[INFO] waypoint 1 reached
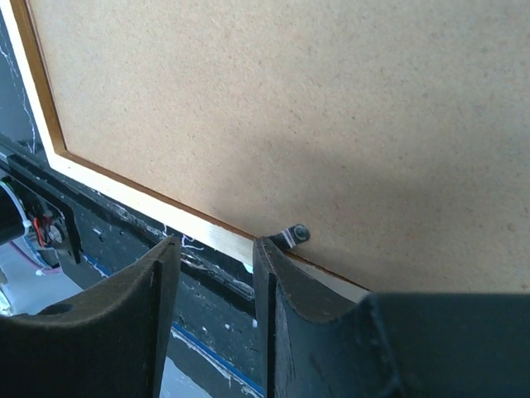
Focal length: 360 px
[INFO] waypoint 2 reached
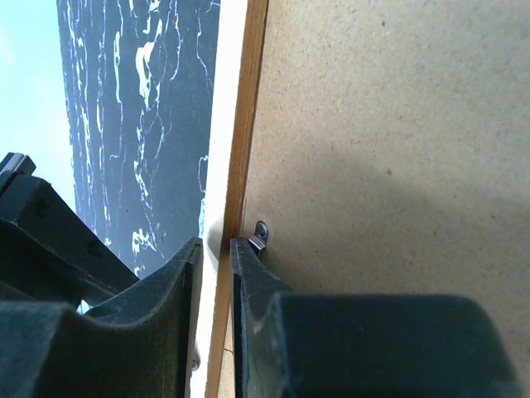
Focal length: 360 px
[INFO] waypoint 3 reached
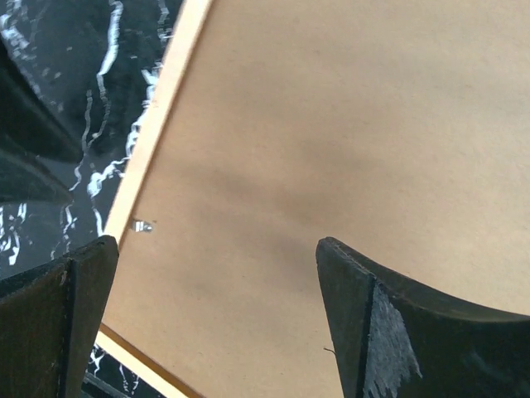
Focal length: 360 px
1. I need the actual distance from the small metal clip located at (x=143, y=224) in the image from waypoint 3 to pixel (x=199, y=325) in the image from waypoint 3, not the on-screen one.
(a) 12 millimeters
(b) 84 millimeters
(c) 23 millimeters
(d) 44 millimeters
(b)
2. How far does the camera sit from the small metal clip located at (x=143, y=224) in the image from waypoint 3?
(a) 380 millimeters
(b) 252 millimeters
(b)
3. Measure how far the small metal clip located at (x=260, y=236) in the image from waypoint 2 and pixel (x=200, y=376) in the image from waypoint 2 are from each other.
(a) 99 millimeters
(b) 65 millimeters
(a)
